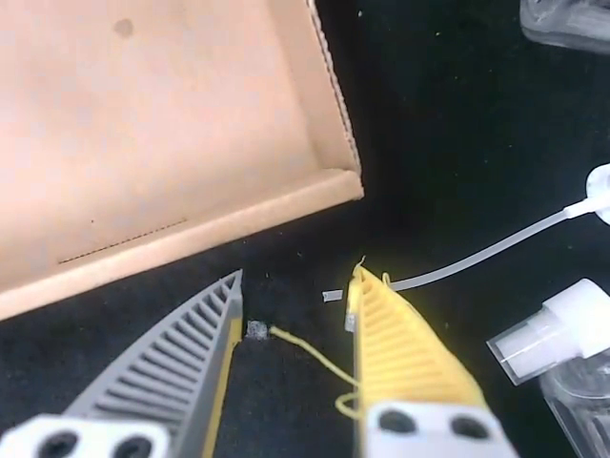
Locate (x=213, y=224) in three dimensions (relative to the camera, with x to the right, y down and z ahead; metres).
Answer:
(-0.018, 0.000, 0.097)

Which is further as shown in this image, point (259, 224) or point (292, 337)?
point (292, 337)

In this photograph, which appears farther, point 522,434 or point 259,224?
point 522,434

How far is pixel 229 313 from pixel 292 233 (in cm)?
5.7

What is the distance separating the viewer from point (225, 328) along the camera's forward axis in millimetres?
108

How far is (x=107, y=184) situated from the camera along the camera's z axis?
0.162 m

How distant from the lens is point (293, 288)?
16.4 cm

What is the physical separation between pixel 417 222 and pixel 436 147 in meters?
0.029

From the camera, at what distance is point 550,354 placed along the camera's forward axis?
0.152 meters

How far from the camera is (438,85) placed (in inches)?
6.34

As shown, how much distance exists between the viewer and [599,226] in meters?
0.163

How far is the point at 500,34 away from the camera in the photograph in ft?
0.526

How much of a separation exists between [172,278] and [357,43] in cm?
11.1

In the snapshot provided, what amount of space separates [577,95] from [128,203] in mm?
172

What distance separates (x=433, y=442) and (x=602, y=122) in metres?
0.149

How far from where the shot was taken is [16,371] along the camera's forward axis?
0.541 feet

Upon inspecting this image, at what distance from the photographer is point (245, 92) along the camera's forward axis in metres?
0.161

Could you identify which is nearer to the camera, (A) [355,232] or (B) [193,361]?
(B) [193,361]

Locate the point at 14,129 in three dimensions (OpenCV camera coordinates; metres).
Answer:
(-0.103, -0.035, 0.161)

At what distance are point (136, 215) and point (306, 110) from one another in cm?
7.4

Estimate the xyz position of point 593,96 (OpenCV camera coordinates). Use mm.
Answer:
(111, -47, 161)
